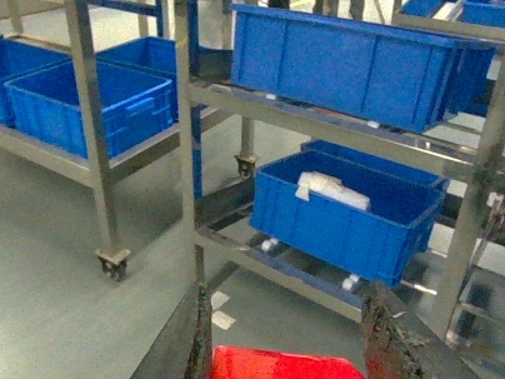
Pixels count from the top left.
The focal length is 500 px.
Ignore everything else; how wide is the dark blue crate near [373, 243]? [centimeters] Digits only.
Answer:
44.6
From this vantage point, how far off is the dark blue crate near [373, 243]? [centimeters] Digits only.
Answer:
115.9
